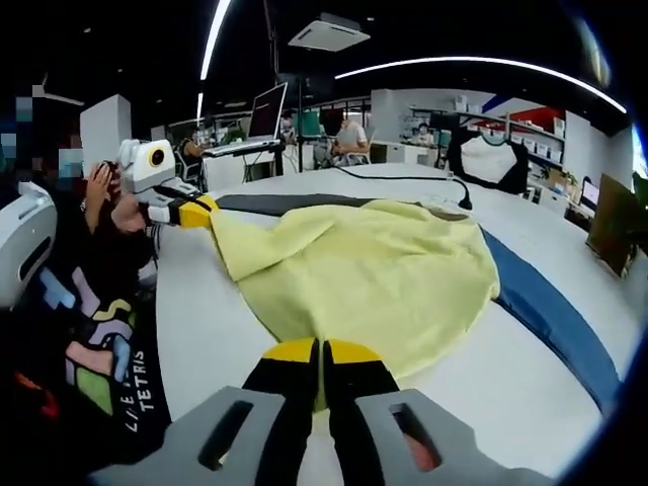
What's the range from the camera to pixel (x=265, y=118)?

78.8cm

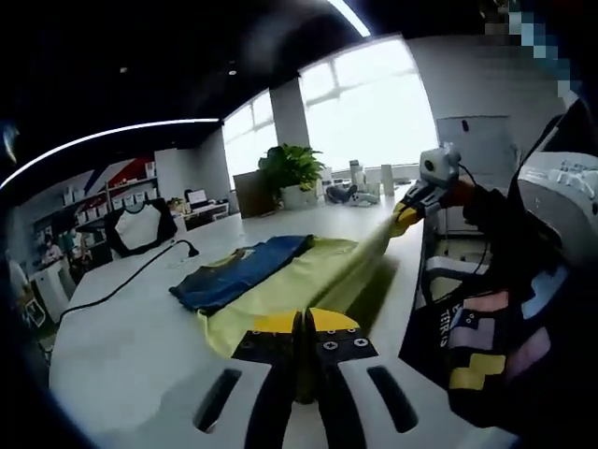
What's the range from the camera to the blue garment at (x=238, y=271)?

36.3cm

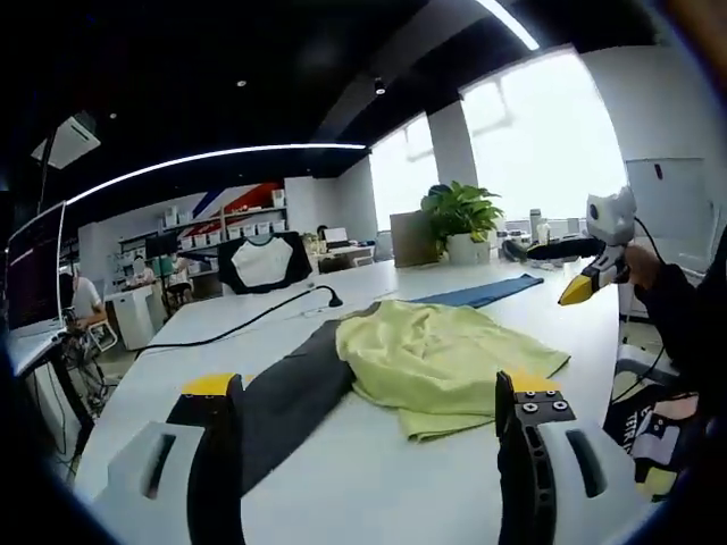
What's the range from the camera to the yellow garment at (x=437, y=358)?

29.0cm

